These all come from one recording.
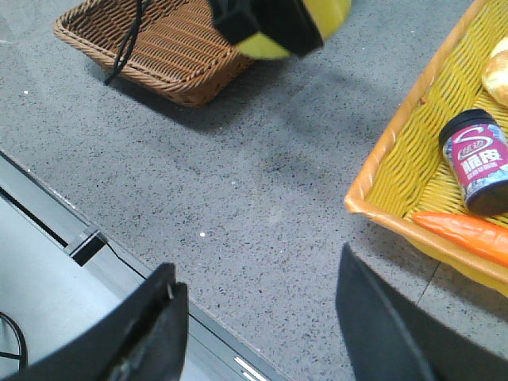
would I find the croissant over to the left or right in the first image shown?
Right

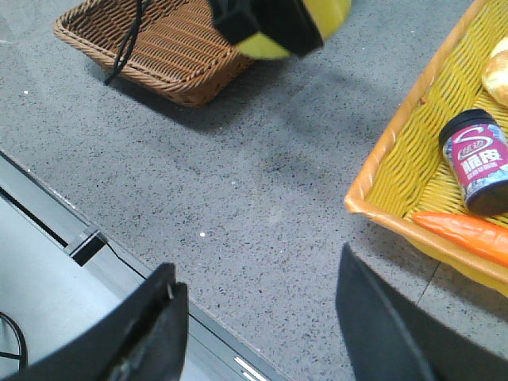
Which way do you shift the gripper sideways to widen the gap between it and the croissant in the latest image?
Left

